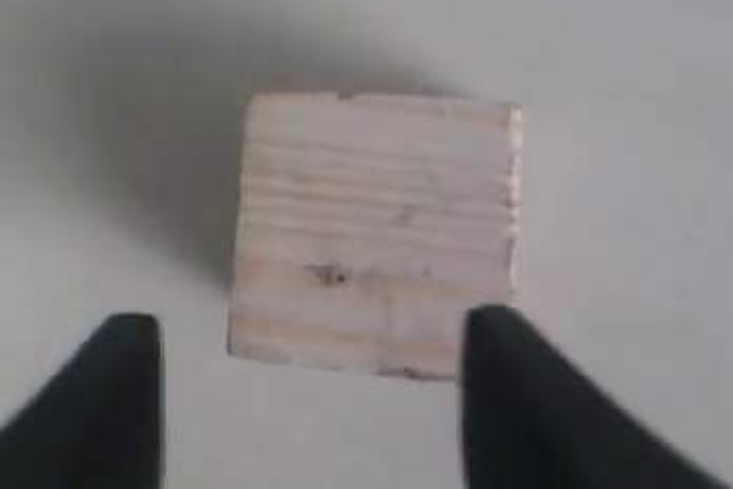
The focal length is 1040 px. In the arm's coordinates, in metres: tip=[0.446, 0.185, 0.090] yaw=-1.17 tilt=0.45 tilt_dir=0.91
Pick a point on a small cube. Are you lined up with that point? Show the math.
Small cube: at (380, 201)
Going straight down, the gripper lands at: (382, 306)
Offset right in the picture ~ -0.001 m
Offset up in the picture ~ 0.018 m
Picture right, in the arm's axes = (cos(yaw), sin(yaw)) = (cos(-1.17), sin(-1.17)) = (0.390, -0.921)
Picture up, in the arm's axes = (-sin(yaw), cos(yaw)) = (0.921, 0.390)
Move = offset right * picture right + offset up * picture up = -0.001 * (0.390, -0.921) + 0.018 * (0.921, 0.390) = (0.016, 0.008) m
Goal = tip + move = (0.446, 0.185) + (0.016, 0.008) = (0.462, 0.193) m
Distance to move = sqrt(0.016**2 + 0.008**2) = 0.018 m
Lined up (within 0.02 m)? 0.018 < 0.02, so yes
